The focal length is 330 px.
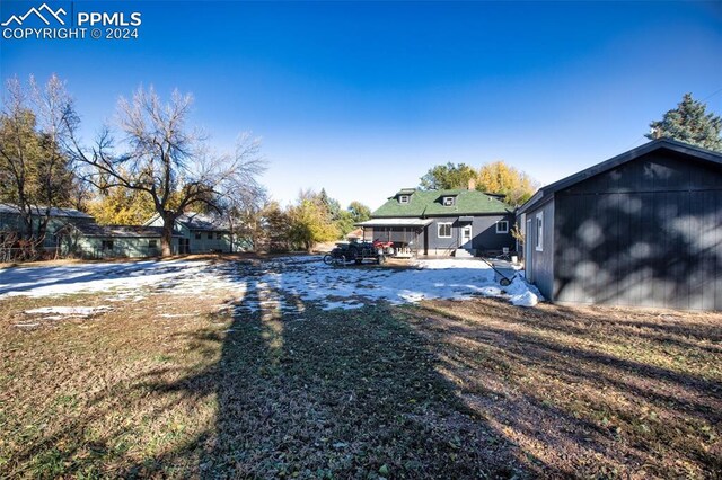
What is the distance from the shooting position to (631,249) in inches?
283

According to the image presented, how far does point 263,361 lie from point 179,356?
50.3 inches

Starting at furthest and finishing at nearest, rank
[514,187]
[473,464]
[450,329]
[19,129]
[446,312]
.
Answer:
[514,187]
[19,129]
[446,312]
[450,329]
[473,464]

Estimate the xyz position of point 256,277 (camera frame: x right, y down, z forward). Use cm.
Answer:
(-447, 162, 1398)

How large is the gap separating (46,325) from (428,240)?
2376 cm

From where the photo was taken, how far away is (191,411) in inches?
126

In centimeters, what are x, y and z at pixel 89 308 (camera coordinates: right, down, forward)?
(-670, 168, 805)

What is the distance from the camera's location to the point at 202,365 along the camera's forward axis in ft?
14.4

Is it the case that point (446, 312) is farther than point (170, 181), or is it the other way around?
point (170, 181)

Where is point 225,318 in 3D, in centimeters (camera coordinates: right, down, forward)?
(-292, 168, 700)

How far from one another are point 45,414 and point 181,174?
2541 cm

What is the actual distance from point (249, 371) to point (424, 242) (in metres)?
23.9

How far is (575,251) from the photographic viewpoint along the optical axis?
7523 mm

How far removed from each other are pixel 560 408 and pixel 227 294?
358 inches

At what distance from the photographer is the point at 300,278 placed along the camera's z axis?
13219 millimetres

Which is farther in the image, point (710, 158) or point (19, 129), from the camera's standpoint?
point (19, 129)

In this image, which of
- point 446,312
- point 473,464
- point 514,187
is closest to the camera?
point 473,464

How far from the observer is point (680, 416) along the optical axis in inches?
120

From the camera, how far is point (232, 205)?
82.7 feet

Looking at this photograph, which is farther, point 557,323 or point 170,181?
point 170,181

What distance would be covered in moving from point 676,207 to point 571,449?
23.4 ft

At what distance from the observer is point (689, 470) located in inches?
92.7

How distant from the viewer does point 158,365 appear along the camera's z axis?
439 centimetres
